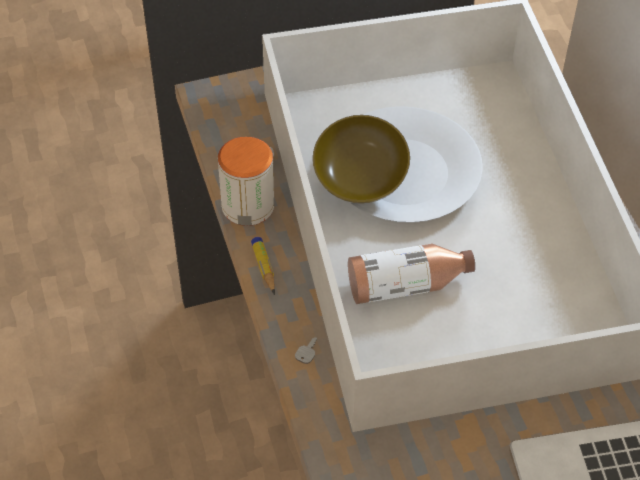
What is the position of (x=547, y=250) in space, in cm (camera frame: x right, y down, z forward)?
(31.3, 1.4, 174.6)

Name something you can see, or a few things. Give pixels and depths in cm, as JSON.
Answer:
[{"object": "bottle", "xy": [405, 271], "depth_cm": 165.0}, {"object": "bowl", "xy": [361, 158], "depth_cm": 180.2}]

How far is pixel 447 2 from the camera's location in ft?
7.237

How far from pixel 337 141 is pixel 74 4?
164.5cm

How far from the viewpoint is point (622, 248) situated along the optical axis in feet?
5.406

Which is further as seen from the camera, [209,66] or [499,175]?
[209,66]

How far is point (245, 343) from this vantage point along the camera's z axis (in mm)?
2601

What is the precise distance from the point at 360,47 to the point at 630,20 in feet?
1.370

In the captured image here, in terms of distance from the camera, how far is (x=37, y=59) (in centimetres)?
311.5

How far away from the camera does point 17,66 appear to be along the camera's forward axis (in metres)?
3.099

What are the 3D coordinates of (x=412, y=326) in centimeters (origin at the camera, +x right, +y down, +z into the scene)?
(12.1, 11.4, 166.6)

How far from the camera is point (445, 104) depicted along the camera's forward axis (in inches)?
75.53

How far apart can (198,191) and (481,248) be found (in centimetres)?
78.7

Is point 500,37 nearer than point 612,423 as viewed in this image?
No

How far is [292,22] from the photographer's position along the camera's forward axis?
213.0 cm

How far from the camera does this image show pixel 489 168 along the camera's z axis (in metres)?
1.839

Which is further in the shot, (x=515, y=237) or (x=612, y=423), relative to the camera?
(x=515, y=237)

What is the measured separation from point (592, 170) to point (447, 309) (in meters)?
0.273
